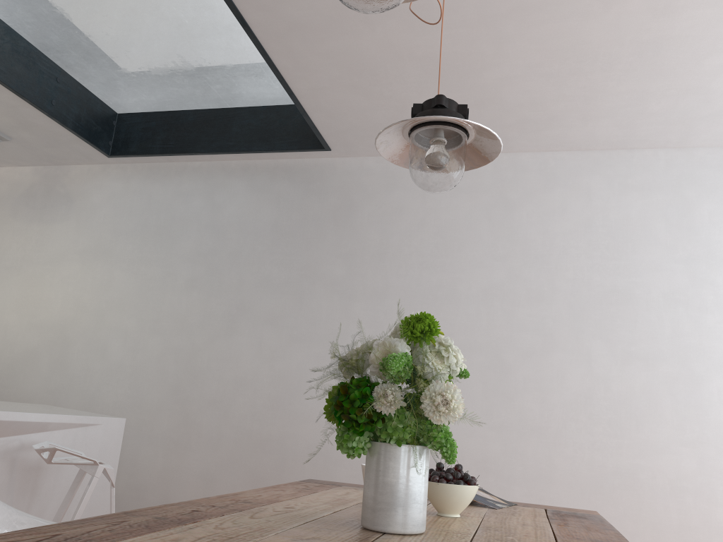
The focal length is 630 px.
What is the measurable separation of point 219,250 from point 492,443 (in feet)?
6.41

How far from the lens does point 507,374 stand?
3.25m

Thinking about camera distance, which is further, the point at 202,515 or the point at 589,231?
the point at 589,231

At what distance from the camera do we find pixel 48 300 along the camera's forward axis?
13.4 feet

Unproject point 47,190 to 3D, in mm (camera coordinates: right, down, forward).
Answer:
(-2158, -551, 4306)

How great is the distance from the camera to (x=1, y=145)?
4.08m

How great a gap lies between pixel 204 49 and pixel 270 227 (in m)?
1.07

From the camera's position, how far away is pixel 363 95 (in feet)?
10.1

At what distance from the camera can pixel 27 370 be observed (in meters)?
3.97

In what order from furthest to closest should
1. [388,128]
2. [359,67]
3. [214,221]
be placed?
[214,221] → [359,67] → [388,128]

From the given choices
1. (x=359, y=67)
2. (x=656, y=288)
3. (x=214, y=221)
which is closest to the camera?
(x=359, y=67)

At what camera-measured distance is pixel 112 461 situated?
3075 mm

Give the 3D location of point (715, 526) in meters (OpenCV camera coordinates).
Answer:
(1.61, 1.16, 2.85)

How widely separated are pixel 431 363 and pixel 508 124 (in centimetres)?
230

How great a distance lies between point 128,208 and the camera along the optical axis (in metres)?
4.10

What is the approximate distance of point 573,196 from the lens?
340cm

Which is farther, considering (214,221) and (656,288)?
(214,221)

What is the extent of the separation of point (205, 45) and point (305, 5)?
105 centimetres

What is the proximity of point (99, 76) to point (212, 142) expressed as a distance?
736 mm

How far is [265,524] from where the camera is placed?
1186 mm

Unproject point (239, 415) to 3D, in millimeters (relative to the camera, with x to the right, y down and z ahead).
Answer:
(-690, 818, 3549)

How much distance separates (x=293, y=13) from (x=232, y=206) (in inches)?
64.2
